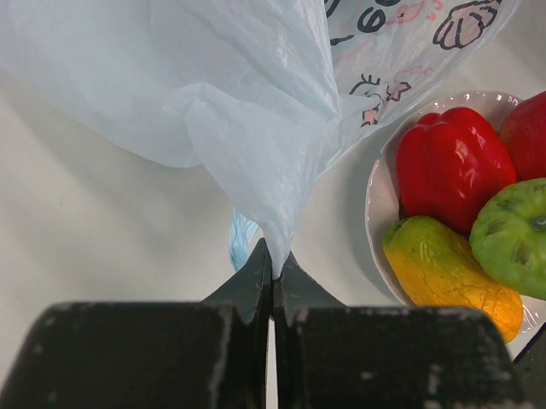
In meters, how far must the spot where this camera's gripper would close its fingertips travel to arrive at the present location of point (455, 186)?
0.153

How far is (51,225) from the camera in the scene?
284mm

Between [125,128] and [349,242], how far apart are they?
215 mm

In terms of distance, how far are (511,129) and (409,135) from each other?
0.079 metres

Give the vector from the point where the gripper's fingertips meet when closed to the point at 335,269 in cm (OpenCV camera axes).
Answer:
(5.6, 3.9, 15.4)

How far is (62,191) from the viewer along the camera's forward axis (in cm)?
28.7

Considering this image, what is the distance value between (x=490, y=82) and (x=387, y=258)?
22.2 centimetres

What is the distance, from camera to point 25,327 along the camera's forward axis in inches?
10.94

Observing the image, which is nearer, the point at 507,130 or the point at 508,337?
the point at 508,337

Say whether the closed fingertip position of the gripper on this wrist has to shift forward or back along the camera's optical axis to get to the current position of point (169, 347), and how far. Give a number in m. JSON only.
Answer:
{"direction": "back", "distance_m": 0.117}

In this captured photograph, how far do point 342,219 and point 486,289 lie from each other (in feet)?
0.411

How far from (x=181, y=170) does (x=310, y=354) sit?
28.3 centimetres

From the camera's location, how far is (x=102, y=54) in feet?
0.870

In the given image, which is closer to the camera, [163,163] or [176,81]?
[176,81]

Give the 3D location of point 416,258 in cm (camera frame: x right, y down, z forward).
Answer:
(9.8, 3.6, 23.1)

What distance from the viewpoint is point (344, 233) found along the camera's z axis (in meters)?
0.306

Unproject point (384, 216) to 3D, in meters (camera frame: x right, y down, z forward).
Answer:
(0.089, 0.008, 0.273)

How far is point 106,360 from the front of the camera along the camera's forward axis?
32 millimetres

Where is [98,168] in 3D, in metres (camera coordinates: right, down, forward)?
(-0.156, -0.034, 0.291)

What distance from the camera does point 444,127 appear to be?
229 millimetres

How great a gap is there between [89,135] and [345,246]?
24.9 cm

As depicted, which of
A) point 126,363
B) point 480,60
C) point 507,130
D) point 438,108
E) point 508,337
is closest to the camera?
point 126,363

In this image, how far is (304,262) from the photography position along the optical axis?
301mm

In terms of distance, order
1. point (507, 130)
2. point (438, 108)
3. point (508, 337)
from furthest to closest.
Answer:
point (438, 108)
point (507, 130)
point (508, 337)

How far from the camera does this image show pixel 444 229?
0.236 metres

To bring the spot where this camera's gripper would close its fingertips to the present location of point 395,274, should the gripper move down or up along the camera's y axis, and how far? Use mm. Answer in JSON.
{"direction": "down", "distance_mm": 35}
